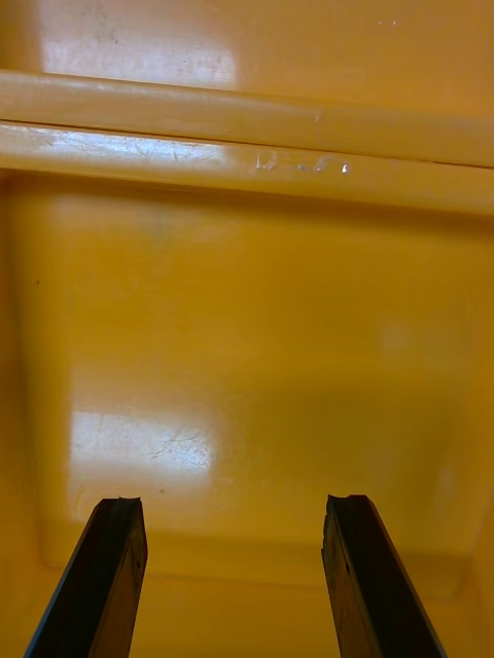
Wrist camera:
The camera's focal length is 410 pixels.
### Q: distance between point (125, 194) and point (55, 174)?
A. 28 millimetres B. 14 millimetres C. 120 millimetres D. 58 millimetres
D.

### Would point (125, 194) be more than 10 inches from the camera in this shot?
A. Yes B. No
B.

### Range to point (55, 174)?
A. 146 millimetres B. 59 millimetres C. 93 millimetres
A.

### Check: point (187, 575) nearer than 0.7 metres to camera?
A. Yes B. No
A.

